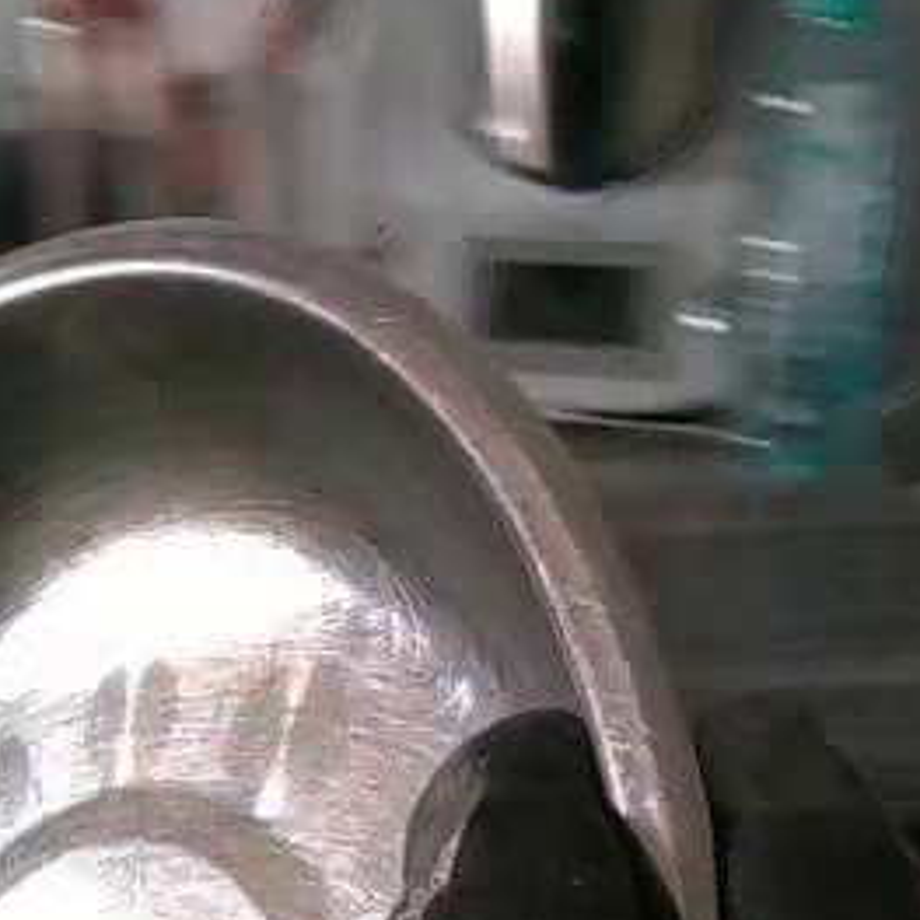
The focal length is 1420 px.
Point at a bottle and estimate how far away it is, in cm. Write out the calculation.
Position in the image: (820, 236)
Endpoints: (748, 221), (891, 230)
Apparent size = √((891 - 748)² + (230 - 221)²) = 143 px
Real size ≈ 6.5 cm
Distance = focal length × real size / apparent size = 1420 × 6.5 / 143 = 64.5 cm
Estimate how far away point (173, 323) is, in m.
0.134
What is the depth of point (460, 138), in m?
0.797
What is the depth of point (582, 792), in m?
0.078
